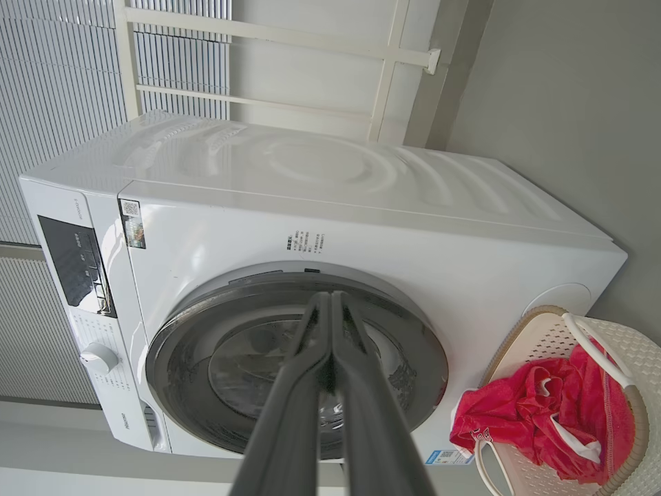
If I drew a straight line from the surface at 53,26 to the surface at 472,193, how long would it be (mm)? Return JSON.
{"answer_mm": 1310}
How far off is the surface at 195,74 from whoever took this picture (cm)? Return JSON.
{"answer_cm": 107.3}
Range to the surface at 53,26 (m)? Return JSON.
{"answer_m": 0.965}
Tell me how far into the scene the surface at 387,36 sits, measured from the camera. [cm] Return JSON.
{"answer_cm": 106.4}
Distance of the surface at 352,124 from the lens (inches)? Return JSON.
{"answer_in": 47.0}
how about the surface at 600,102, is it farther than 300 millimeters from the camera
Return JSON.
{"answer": true}
